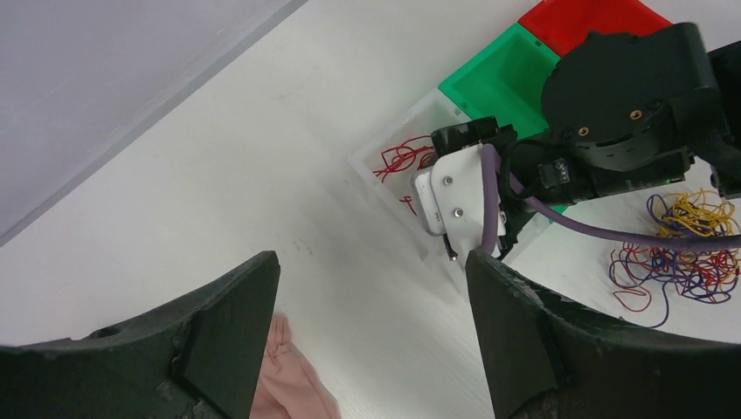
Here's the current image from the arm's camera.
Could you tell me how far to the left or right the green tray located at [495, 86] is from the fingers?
0.151 m to the right
